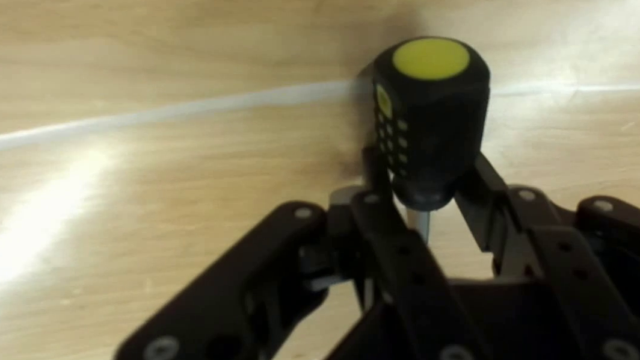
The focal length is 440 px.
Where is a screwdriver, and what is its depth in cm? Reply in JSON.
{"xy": [433, 111], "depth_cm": 12.4}
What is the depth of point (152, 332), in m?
0.084
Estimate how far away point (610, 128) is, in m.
0.174
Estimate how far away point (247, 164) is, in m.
0.156
